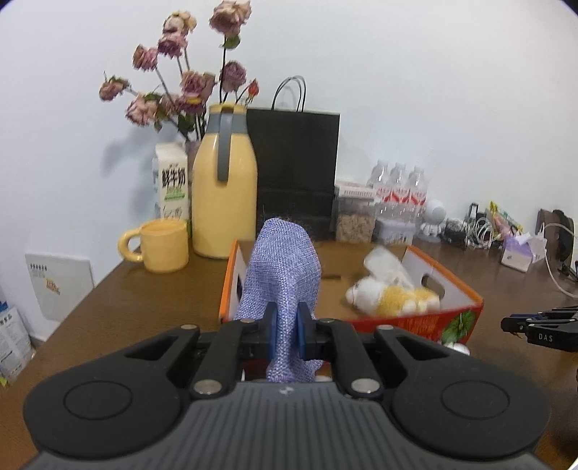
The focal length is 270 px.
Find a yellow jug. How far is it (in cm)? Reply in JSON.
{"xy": [223, 208], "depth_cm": 51.9}
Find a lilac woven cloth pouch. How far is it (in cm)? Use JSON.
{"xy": [284, 270], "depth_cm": 14.0}
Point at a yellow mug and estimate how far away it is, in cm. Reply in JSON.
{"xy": [163, 237], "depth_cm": 45.0}
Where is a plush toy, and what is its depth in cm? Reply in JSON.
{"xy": [370, 296], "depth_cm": 35.8}
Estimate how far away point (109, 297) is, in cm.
36.6
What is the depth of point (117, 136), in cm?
68.3
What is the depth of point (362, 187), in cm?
66.1
